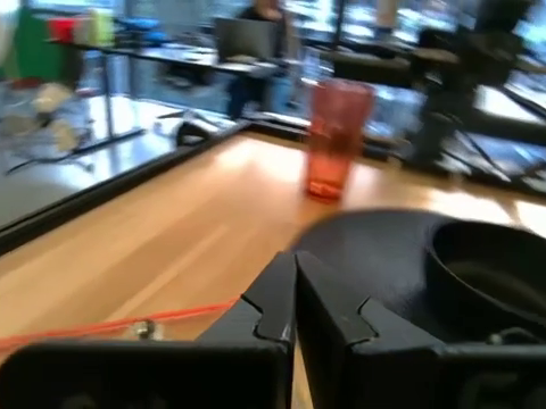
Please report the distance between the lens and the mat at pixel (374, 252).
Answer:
44.0 cm.
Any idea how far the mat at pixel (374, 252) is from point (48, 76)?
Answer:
358.2 cm.
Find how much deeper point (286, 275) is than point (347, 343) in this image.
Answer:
3.0 cm.
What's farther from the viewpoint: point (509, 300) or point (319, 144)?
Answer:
Point (319, 144).
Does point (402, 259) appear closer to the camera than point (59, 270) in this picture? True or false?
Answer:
False.
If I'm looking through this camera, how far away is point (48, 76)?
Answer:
309.4 cm.
